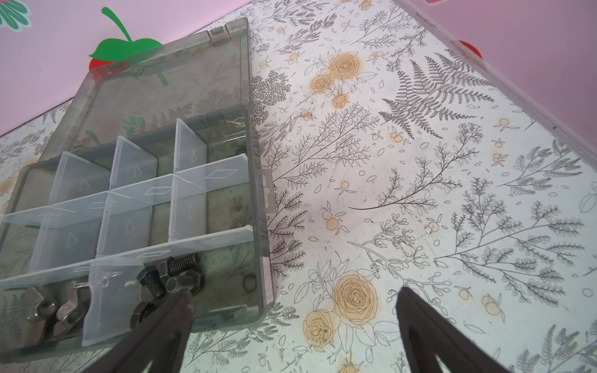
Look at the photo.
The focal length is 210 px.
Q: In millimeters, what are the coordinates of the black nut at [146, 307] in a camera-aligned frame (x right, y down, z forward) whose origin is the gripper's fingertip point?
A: (-146, 63, 108)
